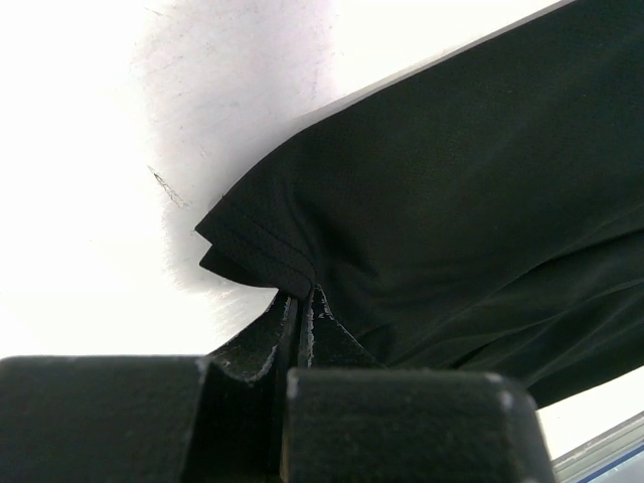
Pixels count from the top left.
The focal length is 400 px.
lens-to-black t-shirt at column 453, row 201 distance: 155 mm
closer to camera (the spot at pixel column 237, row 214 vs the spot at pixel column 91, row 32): the spot at pixel column 91, row 32
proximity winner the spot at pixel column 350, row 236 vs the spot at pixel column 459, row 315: the spot at pixel column 350, row 236
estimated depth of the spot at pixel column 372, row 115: 129 mm
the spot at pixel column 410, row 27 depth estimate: 118 mm
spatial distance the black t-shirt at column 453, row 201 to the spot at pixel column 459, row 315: 65 mm
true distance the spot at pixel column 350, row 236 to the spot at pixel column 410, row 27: 72 mm
